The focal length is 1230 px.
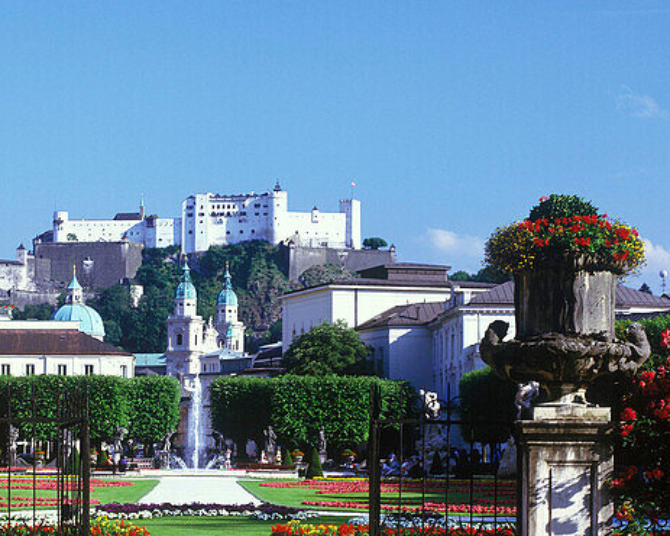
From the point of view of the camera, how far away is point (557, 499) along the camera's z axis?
31.4ft

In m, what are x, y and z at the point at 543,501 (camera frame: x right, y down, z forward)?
(1.60, 1.81, 9.55)

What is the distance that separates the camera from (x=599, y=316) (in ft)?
31.8

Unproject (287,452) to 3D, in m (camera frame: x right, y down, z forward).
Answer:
(-2.00, 7.78, 51.49)

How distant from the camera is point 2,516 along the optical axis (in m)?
19.7

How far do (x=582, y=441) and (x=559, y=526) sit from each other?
681mm

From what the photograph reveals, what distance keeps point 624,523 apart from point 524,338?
78.1 inches

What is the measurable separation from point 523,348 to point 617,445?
1399 millimetres

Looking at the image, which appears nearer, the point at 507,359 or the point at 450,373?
the point at 507,359

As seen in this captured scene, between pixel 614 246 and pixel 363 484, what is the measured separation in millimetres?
26239

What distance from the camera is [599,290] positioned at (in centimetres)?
974

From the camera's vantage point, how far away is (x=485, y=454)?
40144 mm

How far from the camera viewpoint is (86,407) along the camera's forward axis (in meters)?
9.91

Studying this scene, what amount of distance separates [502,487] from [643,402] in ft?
66.5

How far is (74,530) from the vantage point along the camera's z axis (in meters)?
10.6

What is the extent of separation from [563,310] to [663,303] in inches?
2522

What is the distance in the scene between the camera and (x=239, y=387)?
54.3 m

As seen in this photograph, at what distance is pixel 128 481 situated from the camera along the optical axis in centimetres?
3666

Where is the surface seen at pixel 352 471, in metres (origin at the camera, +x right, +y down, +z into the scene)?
(0.68, 7.91, 47.63)
